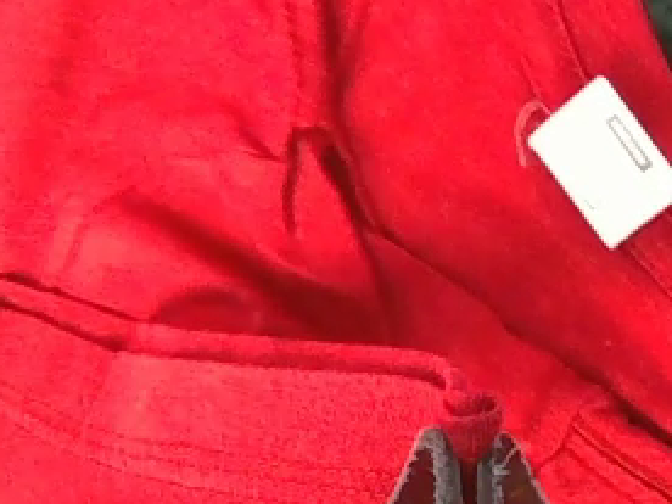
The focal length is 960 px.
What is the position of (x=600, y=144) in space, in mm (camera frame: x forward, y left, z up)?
(170, -48, 19)

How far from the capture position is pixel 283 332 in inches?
8.19

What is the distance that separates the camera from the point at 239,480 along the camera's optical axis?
0.694 ft

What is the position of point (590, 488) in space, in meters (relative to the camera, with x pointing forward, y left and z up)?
(0.188, -0.052, -0.048)

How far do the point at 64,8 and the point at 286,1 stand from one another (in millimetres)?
48

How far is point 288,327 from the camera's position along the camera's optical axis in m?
0.208

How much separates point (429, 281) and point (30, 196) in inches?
3.71

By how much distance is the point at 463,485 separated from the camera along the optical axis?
0.396ft

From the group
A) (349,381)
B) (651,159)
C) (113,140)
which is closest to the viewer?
(651,159)

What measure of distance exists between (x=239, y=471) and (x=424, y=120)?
3.38 inches

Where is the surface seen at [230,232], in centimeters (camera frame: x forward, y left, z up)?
(20.9, 2.2, 0.4)

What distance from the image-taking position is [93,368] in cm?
22.8

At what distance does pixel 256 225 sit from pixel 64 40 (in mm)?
55

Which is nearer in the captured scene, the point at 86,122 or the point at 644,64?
the point at 644,64

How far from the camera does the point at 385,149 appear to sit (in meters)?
0.194

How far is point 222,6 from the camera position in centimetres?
19.8

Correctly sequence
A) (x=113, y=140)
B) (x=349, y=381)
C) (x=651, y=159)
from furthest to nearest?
(x=113, y=140)
(x=349, y=381)
(x=651, y=159)

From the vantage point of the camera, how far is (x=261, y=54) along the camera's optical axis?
19.7cm

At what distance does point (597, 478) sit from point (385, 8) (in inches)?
4.02

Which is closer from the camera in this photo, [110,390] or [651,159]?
[651,159]

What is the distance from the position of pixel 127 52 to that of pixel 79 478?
0.099m

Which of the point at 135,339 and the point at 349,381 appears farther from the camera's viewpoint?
the point at 135,339

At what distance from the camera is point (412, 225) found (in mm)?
196
